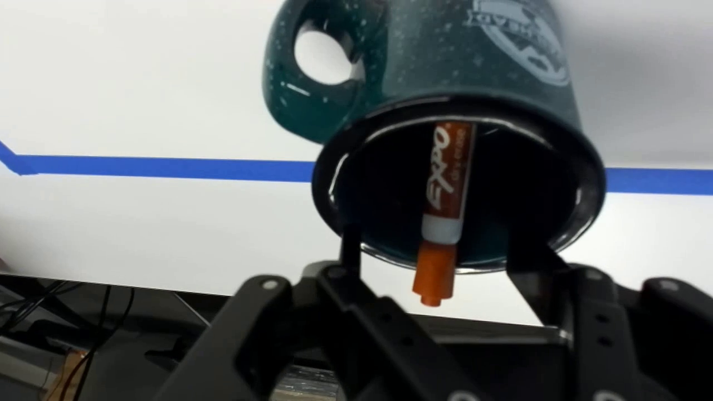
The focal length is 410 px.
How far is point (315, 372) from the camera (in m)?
3.811
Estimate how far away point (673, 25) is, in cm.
17.3
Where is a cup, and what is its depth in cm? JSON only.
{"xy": [462, 67], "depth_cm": 11.8}
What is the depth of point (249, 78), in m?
0.236
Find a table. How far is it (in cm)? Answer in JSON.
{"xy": [139, 117], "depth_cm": 28.0}
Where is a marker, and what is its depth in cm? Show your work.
Pixel: (445, 200)
Edge pixels: (425, 211), (464, 216)
Span in pixels = sqrt((464 - 425)**2 + (216 - 211)**2) = 39 px
Actual span ~ 1.6 cm
Distance = focal length * actual span / span in pixels = 410 * 1.6 / 39 = 16.8 cm
